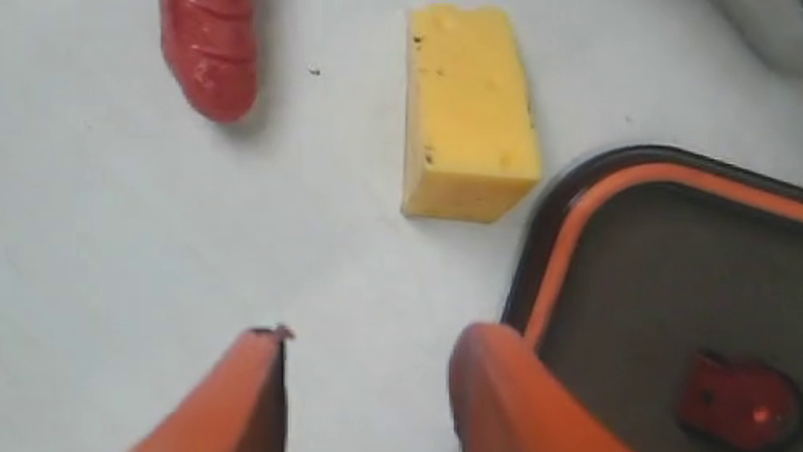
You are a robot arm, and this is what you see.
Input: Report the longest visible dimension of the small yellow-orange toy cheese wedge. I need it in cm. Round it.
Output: 7cm
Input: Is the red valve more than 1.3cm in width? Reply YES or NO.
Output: YES
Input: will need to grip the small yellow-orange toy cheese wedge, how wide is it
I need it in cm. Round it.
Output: 4cm
